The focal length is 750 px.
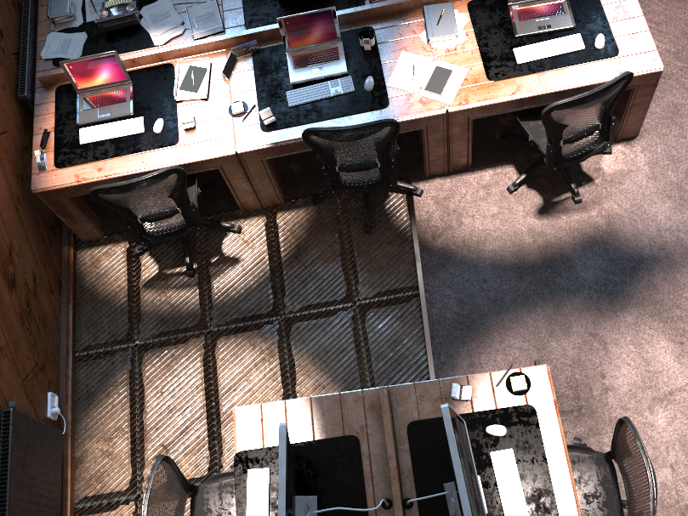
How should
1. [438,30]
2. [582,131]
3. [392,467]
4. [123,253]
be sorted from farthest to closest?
1. [123,253]
2. [438,30]
3. [582,131]
4. [392,467]

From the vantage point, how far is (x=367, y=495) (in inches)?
151

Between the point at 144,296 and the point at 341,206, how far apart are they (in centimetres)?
153

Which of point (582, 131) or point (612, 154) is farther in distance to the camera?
point (612, 154)

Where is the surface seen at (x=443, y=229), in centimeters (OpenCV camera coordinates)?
(69, -19, 525)

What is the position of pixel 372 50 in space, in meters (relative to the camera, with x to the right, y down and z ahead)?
(0.19, -1.38, 5.07)

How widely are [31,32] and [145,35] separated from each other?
85 cm

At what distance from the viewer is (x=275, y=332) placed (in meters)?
5.11

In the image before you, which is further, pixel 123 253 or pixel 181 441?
pixel 123 253

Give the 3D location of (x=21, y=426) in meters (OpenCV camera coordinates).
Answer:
(-1.84, 0.96, 4.33)

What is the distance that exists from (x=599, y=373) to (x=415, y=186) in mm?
1781

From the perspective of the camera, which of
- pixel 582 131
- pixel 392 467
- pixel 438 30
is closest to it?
pixel 392 467

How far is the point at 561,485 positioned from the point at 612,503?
0.42 meters

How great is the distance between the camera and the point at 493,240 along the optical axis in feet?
17.0

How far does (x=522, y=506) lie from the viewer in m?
3.70

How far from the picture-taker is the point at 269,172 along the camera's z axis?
513 centimetres

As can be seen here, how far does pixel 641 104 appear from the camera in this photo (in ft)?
16.4

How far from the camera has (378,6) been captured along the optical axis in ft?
16.8

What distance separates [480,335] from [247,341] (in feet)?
5.15

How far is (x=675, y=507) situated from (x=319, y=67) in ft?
11.4

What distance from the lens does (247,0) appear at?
5409 millimetres

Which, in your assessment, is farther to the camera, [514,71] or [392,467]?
[514,71]

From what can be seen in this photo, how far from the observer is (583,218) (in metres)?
5.14
